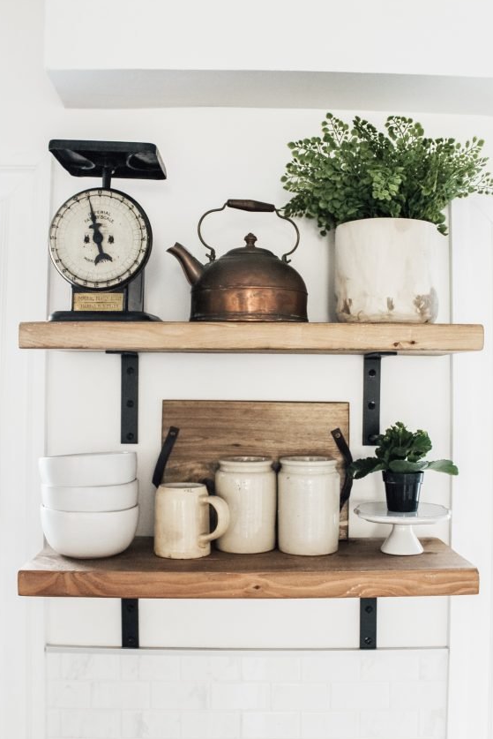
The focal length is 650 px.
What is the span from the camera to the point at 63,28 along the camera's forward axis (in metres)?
1.12

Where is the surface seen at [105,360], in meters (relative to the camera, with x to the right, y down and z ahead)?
(-0.27, -0.02, 1.23)

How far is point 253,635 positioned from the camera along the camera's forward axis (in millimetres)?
1207

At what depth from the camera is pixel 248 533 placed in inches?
41.8

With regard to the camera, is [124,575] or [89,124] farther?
[89,124]

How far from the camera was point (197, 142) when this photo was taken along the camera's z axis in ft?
4.06

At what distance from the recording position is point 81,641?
3.99 feet

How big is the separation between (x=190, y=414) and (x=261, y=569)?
34 cm

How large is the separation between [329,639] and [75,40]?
1154mm

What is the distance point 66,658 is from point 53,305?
657 mm

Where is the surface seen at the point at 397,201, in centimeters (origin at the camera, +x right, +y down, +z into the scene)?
(25, -27, 105)

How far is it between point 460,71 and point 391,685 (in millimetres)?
1107

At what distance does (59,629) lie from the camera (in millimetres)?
1215

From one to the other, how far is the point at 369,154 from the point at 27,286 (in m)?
0.67

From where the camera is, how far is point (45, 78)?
1253 mm

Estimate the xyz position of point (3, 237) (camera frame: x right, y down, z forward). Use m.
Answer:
(-0.46, -0.25, 1.24)

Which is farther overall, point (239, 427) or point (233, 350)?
point (239, 427)

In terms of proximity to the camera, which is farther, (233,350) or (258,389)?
(258,389)

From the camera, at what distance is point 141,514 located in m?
1.21

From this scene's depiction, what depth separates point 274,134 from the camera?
124 centimetres

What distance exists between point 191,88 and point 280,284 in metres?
0.41
